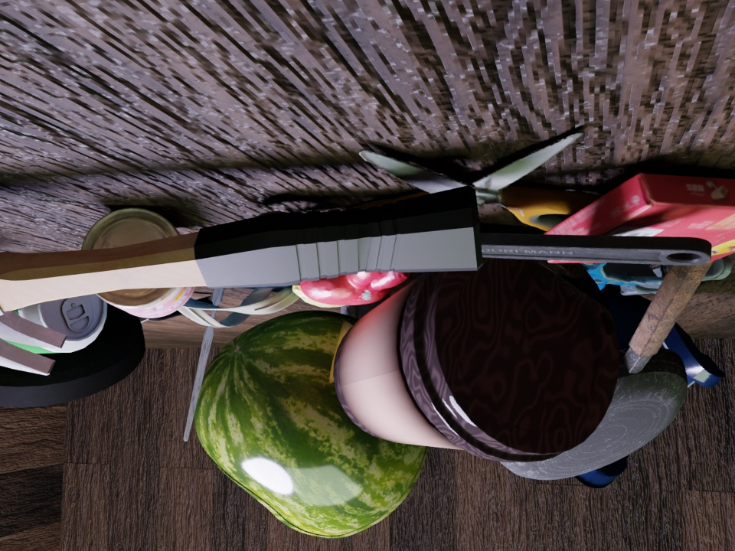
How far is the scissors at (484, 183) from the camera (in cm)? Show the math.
Edge pixels: (359, 156), (584, 133)
Real span parallel to the image plane ≈ 13.6 cm
Apparent span = √((584 - 359)² + (156 - 133)²) = 226 px
Focal length ≈ 700 px
Depth = focal length × real span / apparent span = 700 × 13.6 / 226 = 42.1 cm
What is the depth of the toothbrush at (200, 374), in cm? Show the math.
Edge pixels: (218, 288), (186, 441)
Real span parallel to the image plane ≈ 16.7 cm
Apparent span = √((218 - 186)² + (441 - 288)²) = 156 px
Depth = focal length × real span / apparent span = 700 × 16.7 / 156 = 74.9 cm
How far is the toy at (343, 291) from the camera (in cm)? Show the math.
Edge pixels: (293, 290), (408, 277)
Real span parallel to the image plane ≈ 10.6 cm
Apparent span = √((408 - 293)² + (290 - 277)²) = 116 px
Depth = focal length × real span / apparent span = 700 × 10.6 / 116 = 64.0 cm
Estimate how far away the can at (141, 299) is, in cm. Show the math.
Edge pixels: (119, 209), (158, 319)
Real span parallel to the image plane ≈ 8.0 cm
Apparent span = √((158 - 119)² + (319 - 209)²) = 117 px
Depth = focal length × real span / apparent span = 700 × 8.0 / 117 = 47.9 cm
